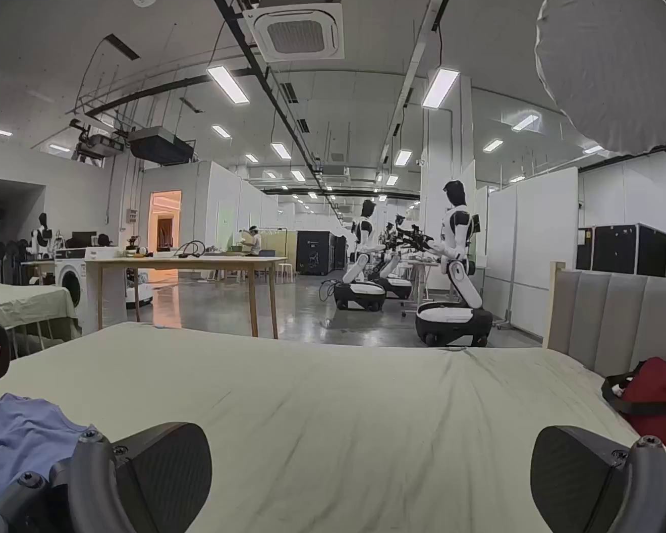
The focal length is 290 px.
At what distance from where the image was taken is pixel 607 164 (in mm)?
4674

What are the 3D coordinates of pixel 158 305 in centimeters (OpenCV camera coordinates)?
(-277.9, 54.2, 400.5)

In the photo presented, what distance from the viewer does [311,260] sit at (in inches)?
330.53

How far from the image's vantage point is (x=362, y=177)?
8.87 meters

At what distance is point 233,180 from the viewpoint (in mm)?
7861

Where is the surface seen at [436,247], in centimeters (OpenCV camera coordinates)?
(84.9, -17.0, 226.4)

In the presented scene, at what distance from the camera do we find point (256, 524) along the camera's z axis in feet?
0.86

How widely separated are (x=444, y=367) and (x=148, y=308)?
4228mm

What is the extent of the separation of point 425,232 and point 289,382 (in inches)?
216.93

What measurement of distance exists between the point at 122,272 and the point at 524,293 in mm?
4259

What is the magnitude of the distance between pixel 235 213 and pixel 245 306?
15.318 ft

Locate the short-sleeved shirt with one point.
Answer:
(5,444)

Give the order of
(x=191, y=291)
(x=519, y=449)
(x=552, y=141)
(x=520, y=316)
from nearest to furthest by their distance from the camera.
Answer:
(x=519, y=449), (x=520, y=316), (x=191, y=291), (x=552, y=141)

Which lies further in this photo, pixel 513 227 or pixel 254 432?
pixel 513 227

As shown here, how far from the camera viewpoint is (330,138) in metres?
8.73

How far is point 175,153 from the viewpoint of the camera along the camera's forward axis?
6166 millimetres

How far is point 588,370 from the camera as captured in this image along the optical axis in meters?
0.64

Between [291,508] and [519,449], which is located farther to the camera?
[519,449]
